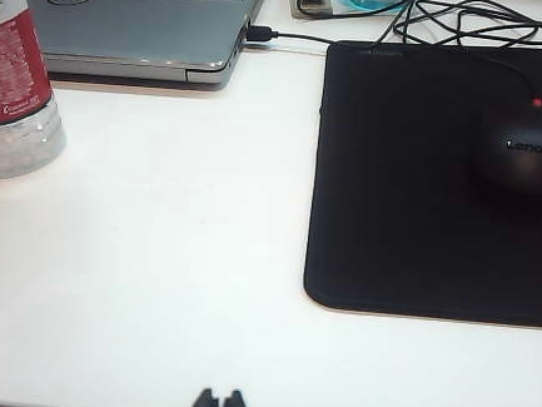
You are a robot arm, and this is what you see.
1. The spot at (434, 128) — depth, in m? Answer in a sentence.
From the viewpoint of this photo, the spot at (434, 128) is 0.366 meters away.
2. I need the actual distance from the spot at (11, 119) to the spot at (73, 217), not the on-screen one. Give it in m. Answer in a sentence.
distance from the spot at (11, 119) to the spot at (73, 217) is roughly 0.065 meters
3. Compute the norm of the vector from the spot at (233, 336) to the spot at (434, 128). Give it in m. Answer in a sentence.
The distance separating the spot at (233, 336) and the spot at (434, 128) is roughly 0.202 meters.
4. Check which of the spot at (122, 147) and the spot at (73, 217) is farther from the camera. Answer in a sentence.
From the camera's viewpoint, the farther of the spot at (122, 147) and the spot at (73, 217) is the spot at (122, 147).
